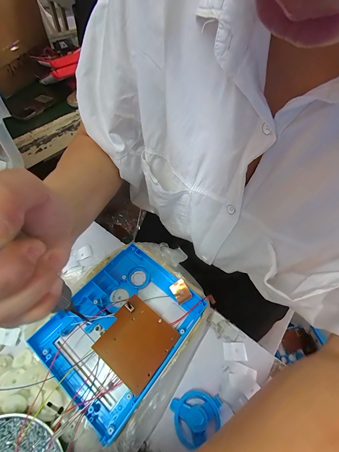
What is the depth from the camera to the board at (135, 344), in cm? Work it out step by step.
Edge pixels: (159, 316), (112, 371)
Actual size across the line of sight ≈ 8.2 cm
Size in pixels = √((159 - 112)² + (371 - 316)²) = 72 px
Focal length ≈ 210 px
Distance = focal length × actual size / size in pixels = 210 × 8.2 / 72 = 23.9 cm
